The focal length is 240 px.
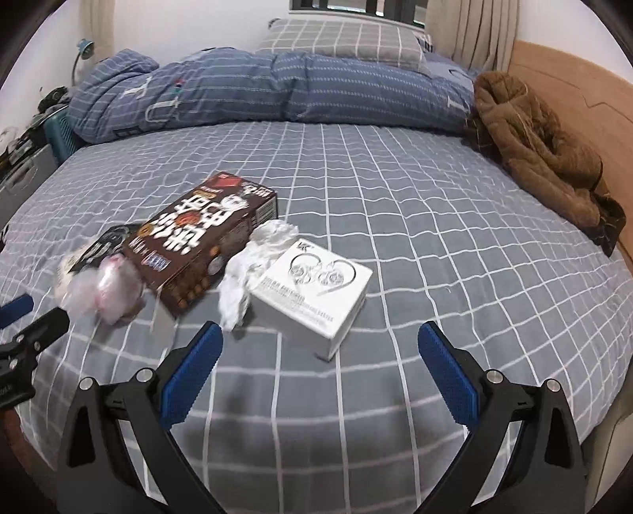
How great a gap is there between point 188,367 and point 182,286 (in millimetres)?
119

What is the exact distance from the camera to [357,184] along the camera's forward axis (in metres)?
0.359

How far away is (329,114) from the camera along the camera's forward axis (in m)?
0.607

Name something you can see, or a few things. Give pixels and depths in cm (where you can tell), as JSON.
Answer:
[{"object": "brown jacket", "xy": [534, 150]}, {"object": "wooden headboard", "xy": [586, 99]}, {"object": "white box", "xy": [313, 293], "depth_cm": 17.0}]

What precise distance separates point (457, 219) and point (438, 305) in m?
0.156

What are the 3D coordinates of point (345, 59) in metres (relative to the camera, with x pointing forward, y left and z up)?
(0.549, -0.070, 0.594)

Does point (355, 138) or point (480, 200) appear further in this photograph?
point (355, 138)

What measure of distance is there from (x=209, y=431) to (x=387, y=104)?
77.7cm

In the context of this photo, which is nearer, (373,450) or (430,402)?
(373,450)

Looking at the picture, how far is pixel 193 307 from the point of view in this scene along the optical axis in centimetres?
19.1

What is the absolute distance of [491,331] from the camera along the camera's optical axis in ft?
0.628

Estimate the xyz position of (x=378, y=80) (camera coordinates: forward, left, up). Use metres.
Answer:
(0.544, -0.159, 0.504)

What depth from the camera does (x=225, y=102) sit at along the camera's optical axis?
0.549 m

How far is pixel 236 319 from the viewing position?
164 mm

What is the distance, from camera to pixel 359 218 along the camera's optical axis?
0.292 metres

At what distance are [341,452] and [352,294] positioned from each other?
0.370 feet

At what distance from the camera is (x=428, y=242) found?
10.71 inches

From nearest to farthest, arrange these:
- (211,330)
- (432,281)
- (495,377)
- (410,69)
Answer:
(495,377)
(211,330)
(432,281)
(410,69)
